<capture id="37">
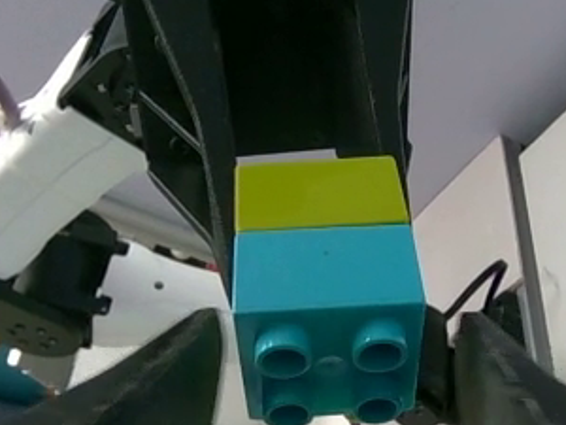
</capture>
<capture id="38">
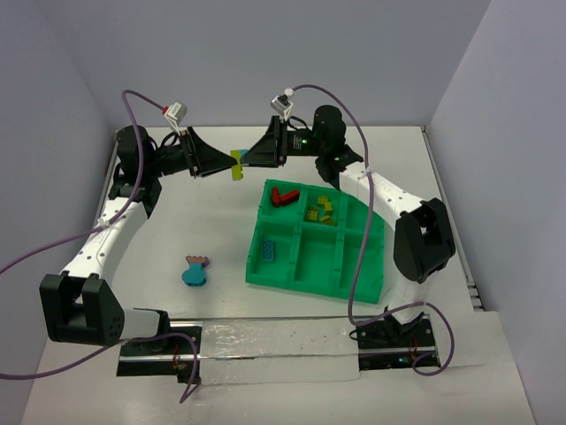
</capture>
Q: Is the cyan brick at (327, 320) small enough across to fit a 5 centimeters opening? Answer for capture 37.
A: yes
